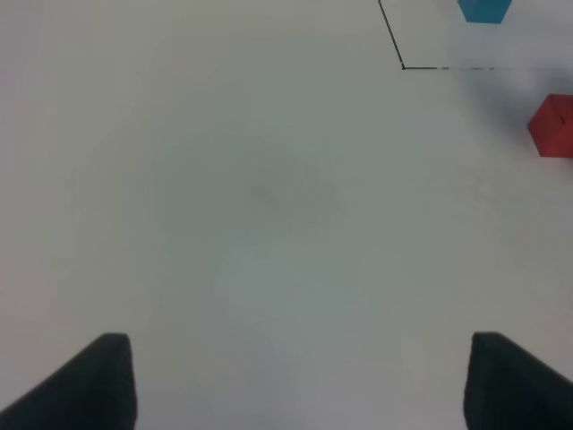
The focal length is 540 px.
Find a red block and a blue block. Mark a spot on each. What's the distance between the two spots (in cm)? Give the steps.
Red block: pixel (551, 123), depth ≈ 47.9 cm
Blue block: pixel (474, 15), depth ≈ 60.2 cm
Difference across the image ≈ 14.0 cm
Depth difference = 60.2 - 47.9 = 12.3 cm
Straight-line distance = √(difference across the image² + depth difference²) = √(14.0² + 12.3²) = 18.6 cm
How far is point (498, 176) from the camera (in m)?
0.471
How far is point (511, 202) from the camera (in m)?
0.455
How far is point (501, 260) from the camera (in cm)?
42.1
